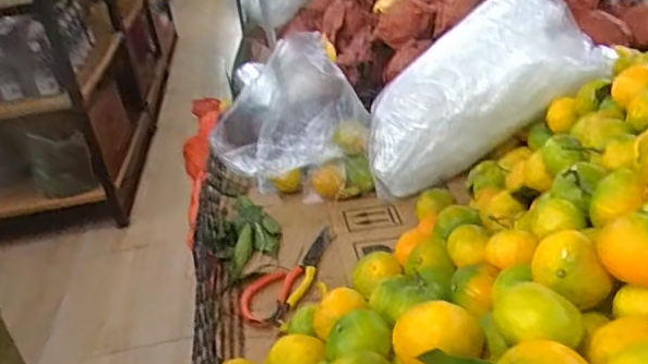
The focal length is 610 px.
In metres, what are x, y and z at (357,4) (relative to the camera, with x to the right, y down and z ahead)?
(0.080, -0.425, 1.475)

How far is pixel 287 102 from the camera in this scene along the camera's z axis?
3.125 feet

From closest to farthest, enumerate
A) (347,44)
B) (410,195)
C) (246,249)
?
(246,249)
(410,195)
(347,44)

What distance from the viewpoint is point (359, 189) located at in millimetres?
929

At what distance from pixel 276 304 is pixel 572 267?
1.258 ft

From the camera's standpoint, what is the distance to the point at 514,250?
0.536m

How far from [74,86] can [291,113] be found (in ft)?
6.044

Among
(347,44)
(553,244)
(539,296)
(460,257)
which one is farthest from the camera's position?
(347,44)

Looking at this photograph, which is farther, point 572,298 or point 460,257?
point 460,257

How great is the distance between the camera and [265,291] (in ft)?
2.443

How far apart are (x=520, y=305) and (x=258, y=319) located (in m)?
0.388

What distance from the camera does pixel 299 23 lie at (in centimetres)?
175.3

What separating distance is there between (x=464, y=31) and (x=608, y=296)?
0.550m

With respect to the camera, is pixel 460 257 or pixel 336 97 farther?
pixel 336 97

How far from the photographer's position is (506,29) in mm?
827

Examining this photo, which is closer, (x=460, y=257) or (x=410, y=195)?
(x=460, y=257)

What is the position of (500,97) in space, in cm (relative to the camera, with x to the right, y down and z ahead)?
(24.2, -11.6, 83.8)

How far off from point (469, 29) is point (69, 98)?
84.30 inches

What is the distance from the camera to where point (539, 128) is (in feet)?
2.915

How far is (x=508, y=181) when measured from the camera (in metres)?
0.748

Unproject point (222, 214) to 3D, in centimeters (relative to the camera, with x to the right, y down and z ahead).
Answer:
(-15.2, 4.8, 91.9)

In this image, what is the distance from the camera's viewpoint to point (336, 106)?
89.3 centimetres

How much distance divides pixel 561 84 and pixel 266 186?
0.477 meters
